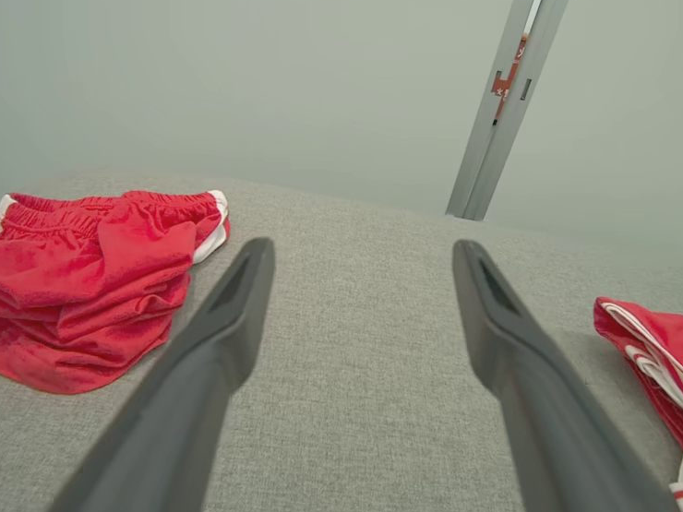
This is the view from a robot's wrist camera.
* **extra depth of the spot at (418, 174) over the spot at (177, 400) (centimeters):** 72.3
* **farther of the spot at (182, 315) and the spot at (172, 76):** spot at (172, 76)
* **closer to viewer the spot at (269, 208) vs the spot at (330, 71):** spot at (269, 208)
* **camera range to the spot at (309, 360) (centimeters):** 27.5
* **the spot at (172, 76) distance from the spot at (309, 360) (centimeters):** 62.5
